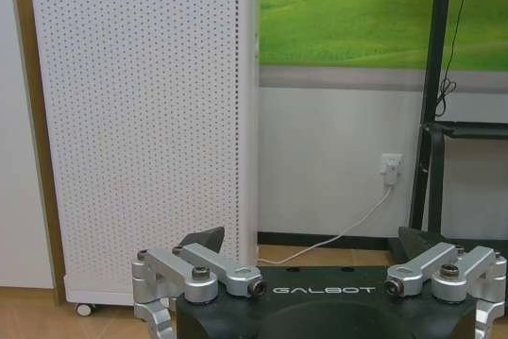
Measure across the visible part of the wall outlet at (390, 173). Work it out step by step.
Physical size: about 12.8 cm
Edges: (389, 185), (392, 154)
Size in pixels = sqrt((392 - 389)^2 + (185 - 154)^2) = 31 px
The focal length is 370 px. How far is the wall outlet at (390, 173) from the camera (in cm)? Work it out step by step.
Distance = focal length * physical size / size in pixels = 370 * 12.8 / 31 = 152.8 cm
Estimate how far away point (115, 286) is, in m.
1.120
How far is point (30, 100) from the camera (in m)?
1.029
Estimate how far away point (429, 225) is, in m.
1.272
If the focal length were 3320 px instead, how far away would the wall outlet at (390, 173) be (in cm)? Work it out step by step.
Distance = focal length * physical size / size in pixels = 3320 * 12.8 / 31 = 1370.8 cm
